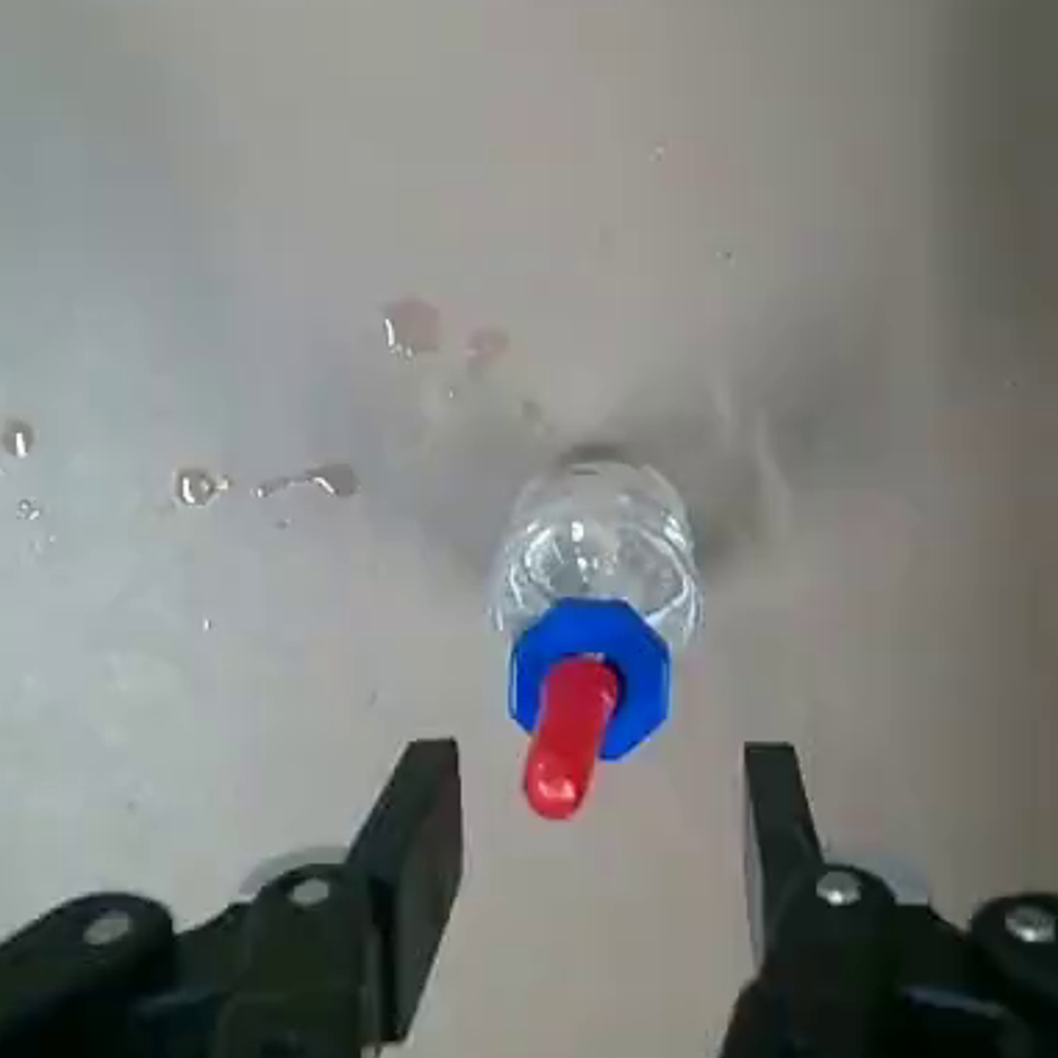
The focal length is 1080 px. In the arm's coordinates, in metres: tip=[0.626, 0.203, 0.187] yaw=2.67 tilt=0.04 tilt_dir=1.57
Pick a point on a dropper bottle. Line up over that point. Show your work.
Dropper bottle: at (601, 576)
Where the gripper would land: (619, 609)
Error right in the image ≈ -0.005 m
Error up in the image ≈ 0.001 m
Image right, in the arm's axes = (cos(yaw), sin(yaw)) = (cos(2.67), sin(2.67)) = (-0.891, 0.454)
Image up, in the arm's axes = (-sin(yaw), cos(yaw)) = (-0.454, -0.891)
Move = error right × image right + error up × image up = -0.005 × (-0.891, 0.454) + 0.001 × (-0.454, -0.891) = (0.004, -0.003) m
Goal = tip + move = (0.626, 0.203) + (0.004, -0.003) = (0.630, 0.200) m
Length of the move = √(0.004² + (-0.003)²) = 0.005 m
Lined up already (within 0.02 m)? 0.005 < 0.02, so yes
